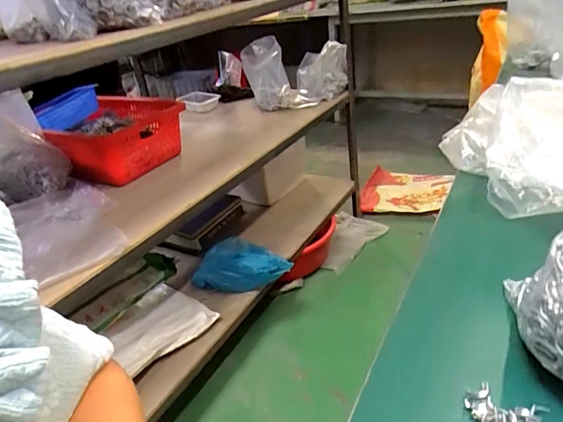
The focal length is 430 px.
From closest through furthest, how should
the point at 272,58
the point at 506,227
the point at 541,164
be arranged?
the point at 506,227, the point at 541,164, the point at 272,58

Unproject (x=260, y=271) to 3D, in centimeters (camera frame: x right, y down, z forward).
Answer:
(-5.9, 17.0, 120.9)

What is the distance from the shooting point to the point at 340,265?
158.8cm

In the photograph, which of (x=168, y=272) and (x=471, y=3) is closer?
(x=168, y=272)

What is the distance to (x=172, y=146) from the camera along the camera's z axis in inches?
48.22

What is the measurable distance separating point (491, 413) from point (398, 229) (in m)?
1.443

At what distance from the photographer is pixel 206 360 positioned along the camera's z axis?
1092 millimetres

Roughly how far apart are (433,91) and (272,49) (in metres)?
1.481

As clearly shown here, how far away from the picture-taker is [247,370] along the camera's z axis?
1.264 meters

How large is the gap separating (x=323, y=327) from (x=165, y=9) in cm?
102.1

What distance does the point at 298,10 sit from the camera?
2.395 m

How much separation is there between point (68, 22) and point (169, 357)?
767 mm

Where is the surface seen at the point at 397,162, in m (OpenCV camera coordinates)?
(0.634, -0.266, 2.349)

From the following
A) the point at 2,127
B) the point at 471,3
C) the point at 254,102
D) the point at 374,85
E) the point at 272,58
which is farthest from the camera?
the point at 374,85

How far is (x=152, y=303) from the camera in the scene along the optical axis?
1252 millimetres

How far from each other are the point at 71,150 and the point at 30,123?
0.121 m

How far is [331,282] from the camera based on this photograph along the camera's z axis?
153.7 cm

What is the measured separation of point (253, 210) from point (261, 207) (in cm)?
3.5

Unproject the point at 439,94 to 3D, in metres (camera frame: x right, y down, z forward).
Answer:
(0.943, -0.694, 2.578)

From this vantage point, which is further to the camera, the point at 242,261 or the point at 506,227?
the point at 242,261

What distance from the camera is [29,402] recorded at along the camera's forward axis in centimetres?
20.4

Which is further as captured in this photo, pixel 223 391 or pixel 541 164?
pixel 223 391

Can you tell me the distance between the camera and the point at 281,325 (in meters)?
1.394
